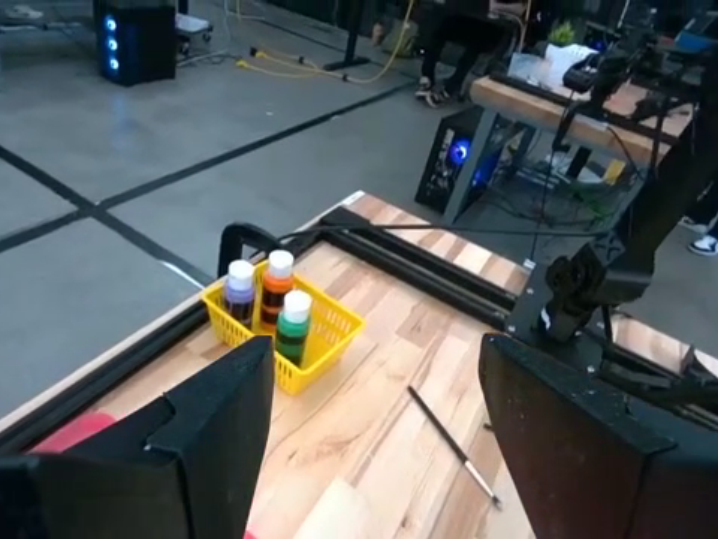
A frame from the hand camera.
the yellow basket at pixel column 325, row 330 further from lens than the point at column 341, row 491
yep
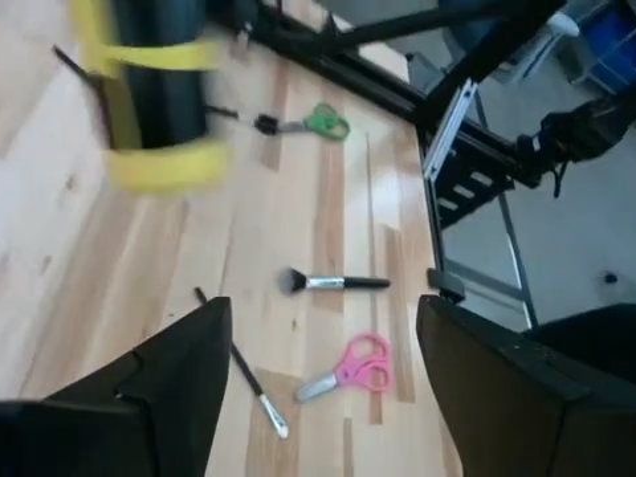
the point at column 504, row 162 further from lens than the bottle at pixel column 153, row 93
yep
